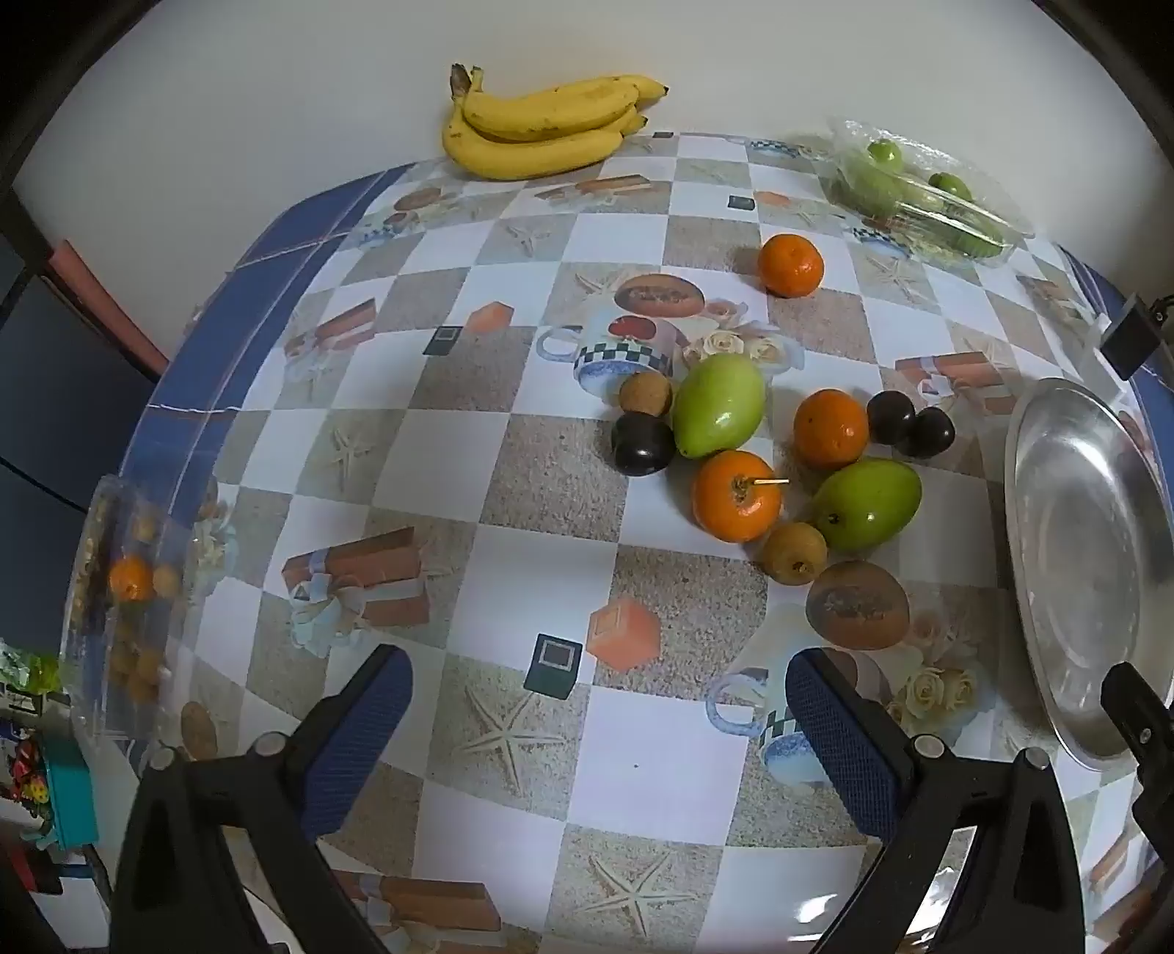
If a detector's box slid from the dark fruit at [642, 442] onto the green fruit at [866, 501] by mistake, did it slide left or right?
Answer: right
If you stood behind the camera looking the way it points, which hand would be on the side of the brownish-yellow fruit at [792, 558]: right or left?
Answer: right
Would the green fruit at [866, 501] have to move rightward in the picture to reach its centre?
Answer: no
